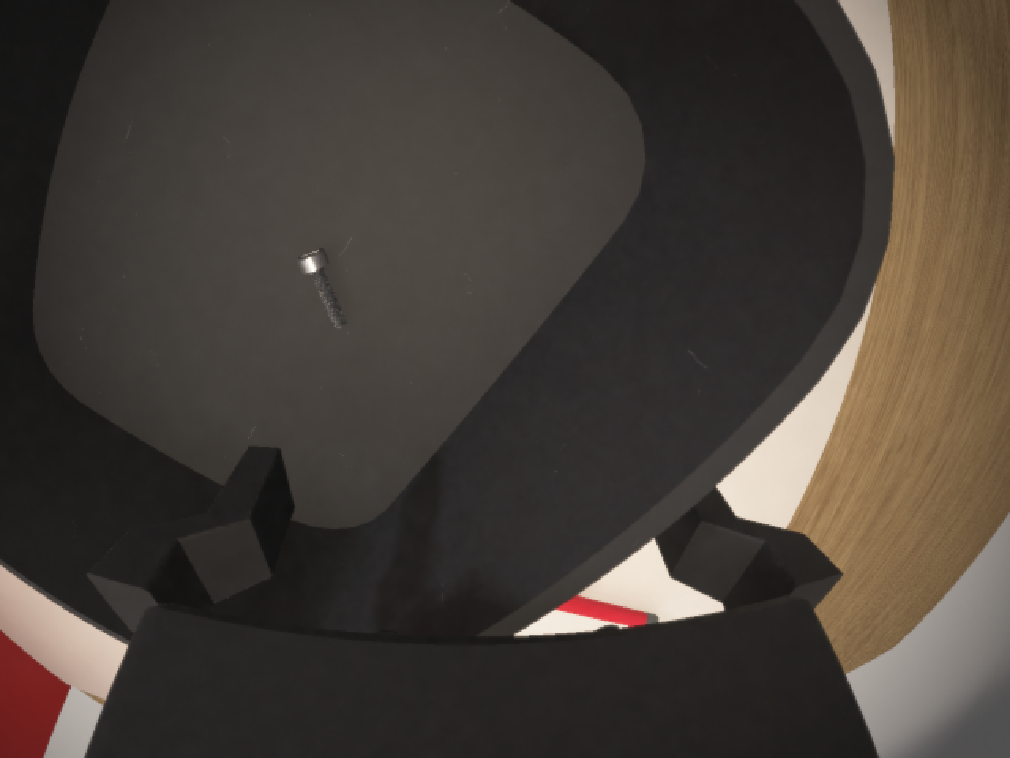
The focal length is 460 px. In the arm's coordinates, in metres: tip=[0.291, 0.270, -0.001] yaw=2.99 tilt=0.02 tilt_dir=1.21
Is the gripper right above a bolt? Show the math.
Bolt: pixel (324, 283)
Spot straight below the gripper: (472, 420)
Offset right in the picture ≈ -0.041 m
Offset up in the picture ≈ 0.047 m
Picture right, in the arm's axes = (cos(yaw), sin(yaw)) = (cos(2.99), sin(2.99)) = (-0.989, 0.151)
Picture up, in the arm's axes = (-sin(yaw), cos(yaw)) = (-0.151, -0.989)
Move = offset right · picture right + offset up · picture up = -0.041 · (-0.989, 0.151) + 0.047 · (-0.151, -0.989) = (0.033, -0.053) m
New position = tip + move = (0.291, 0.270) + (0.033, -0.053) = (0.324, 0.217) m
Distance to move = √(0.033² + (-0.053)²) = 0.062 m
Lined up (within 0.02 m)? 0.062 ≥ 0.02, so no
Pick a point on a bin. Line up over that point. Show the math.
Bin: pixel (469, 228)
Spot straight below the gripper: (472, 420)
Offset right in the picture ≈ -0.004 m
Offset up in the picture ≈ 0.061 m
Picture right, in the arm's axes = (cos(yaw), sin(yaw)) = (cos(2.99), sin(2.99)) = (-0.989, 0.151)
Picture up, in the arm's axes = (-sin(yaw), cos(yaw)) = (-0.151, -0.989)
Move = offset right · picture right + offset up · picture up = -0.004 · (-0.989, 0.151) + 0.061 · (-0.151, -0.989) = (-0.005, -0.061) m
New position = tip + move = (0.291, 0.270) + (-0.005, -0.061) = (0.286, 0.209) m
Distance to move = √((-0.005)² + (-0.061)²) = 0.061 m
Lined up already (within 0.02 m)? 0.061 ≥ 0.02, so no
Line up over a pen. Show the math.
Pen: pixel (606, 611)
Spot straight below the gripper: (472, 420)
Offset right in the picture ≈ 0.075 m
Offset up in the picture ≈ -0.112 m
Picture right, in the arm's axes = (cos(yaw), sin(yaw)) = (cos(2.99), sin(2.99)) = (-0.989, 0.151)
Picture up, in the arm's axes = (-sin(yaw), cos(yaw)) = (-0.151, -0.989)
Move = offset right · picture right + offset up · picture up = 0.075 · (-0.989, 0.151) + (-0.112) · (-0.151, -0.989) = (-0.057, 0.122) m
New position = tip + move = (0.291, 0.270) + (-0.057, 0.122) = (0.234, 0.392) m
Distance to move = √((-0.057)² + 0.122²) = 0.135 m
Lined up already (within 0.02 m)? 0.135 ≥ 0.02, so no
